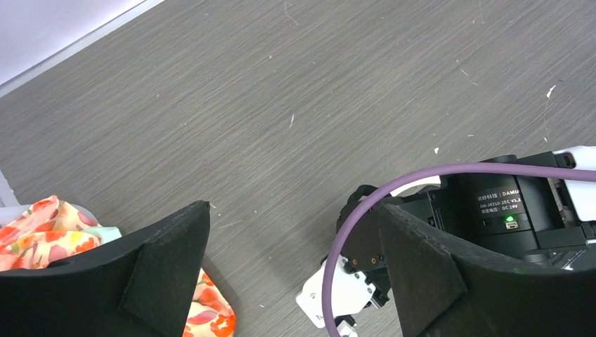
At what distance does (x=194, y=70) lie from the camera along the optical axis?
1.722ft

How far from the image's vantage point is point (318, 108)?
1.670ft

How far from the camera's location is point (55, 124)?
504 mm

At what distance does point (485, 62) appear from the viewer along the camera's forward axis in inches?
20.81

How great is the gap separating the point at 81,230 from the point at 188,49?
13.32 inches

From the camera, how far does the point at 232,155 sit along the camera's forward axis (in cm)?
49.1

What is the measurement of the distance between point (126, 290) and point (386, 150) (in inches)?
18.16

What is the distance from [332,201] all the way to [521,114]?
1.173 ft

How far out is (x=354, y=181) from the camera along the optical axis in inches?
18.98

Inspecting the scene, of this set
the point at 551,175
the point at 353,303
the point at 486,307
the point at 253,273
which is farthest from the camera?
the point at 253,273

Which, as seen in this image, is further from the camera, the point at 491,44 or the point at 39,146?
the point at 491,44

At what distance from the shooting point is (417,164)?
1.602 feet

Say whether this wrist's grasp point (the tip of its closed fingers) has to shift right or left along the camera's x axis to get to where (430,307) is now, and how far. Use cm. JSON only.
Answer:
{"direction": "right", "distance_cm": 4.3}

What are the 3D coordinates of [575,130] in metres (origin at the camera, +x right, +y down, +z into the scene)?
(0.465, -0.066, 0.502)

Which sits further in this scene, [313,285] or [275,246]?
[275,246]

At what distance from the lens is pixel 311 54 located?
0.532m

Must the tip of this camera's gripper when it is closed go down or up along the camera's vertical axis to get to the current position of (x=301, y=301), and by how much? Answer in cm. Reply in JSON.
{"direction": "down", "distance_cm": 11.1}

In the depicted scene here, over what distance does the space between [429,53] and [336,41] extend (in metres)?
0.166

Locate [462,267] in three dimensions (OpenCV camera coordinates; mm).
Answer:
(40, 24, 74)

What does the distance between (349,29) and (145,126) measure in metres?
0.393

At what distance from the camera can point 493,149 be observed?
1.621 feet

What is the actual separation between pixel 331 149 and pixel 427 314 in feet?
1.337

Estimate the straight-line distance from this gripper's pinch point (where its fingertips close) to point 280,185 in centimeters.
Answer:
33.2

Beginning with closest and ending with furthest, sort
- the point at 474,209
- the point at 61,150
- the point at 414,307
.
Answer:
1. the point at 414,307
2. the point at 474,209
3. the point at 61,150

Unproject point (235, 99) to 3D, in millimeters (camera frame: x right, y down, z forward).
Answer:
(-106, -120, 513)

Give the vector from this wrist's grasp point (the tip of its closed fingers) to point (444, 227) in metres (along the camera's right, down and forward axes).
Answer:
(0.118, 0.027, 0.088)

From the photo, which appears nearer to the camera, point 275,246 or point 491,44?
point 275,246
